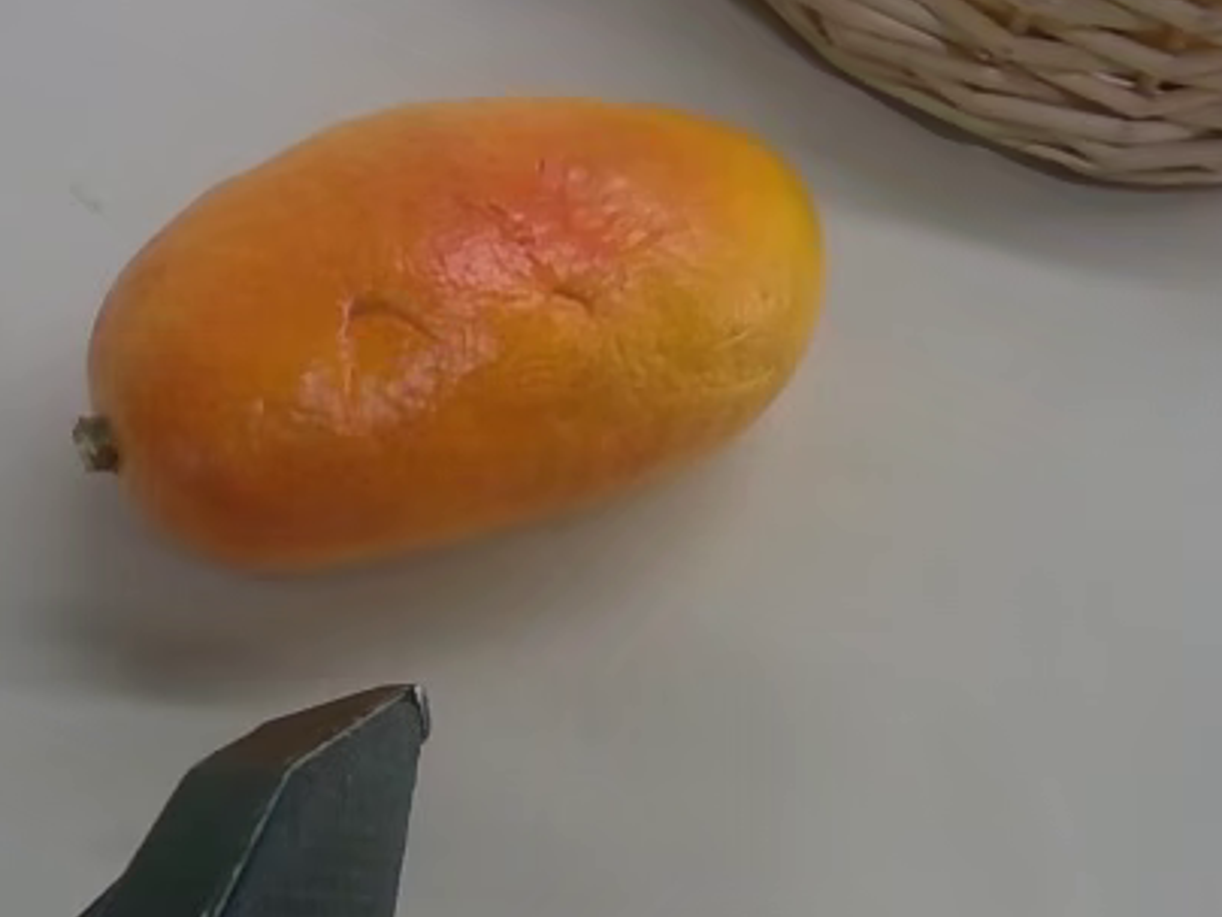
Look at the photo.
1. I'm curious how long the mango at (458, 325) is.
Best guess, 9.5 centimeters.
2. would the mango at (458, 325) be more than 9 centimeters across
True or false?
false
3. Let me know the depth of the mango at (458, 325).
13.0 centimeters.
